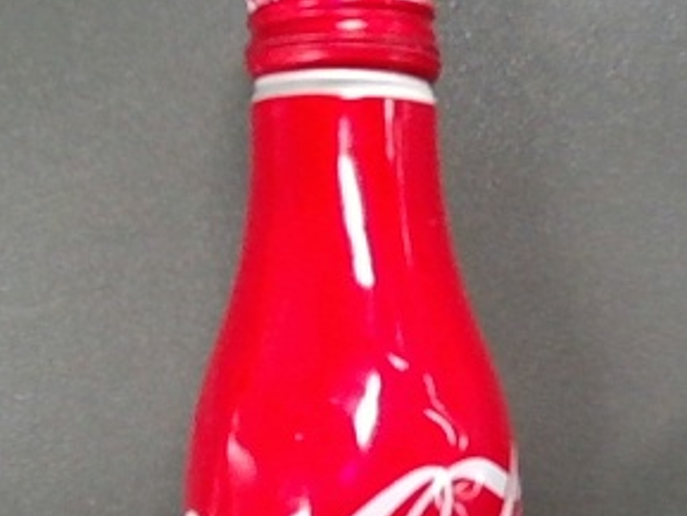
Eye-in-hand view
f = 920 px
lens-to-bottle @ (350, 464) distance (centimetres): 11.5
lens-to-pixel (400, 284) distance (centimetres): 12.4
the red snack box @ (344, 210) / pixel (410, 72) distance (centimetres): Not in frame.
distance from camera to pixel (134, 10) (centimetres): 16.7
